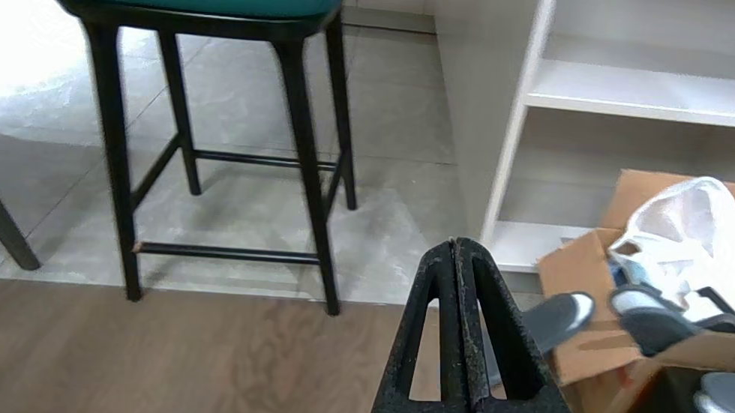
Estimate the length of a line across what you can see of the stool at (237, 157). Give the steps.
Real size ≈ 51.4 cm
Endpoints: (106, 157), (352, 157)
Apparent size = 352 − 106 = 246 px
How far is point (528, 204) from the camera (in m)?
1.16
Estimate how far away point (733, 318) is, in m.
0.68
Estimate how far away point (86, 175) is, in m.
1.25
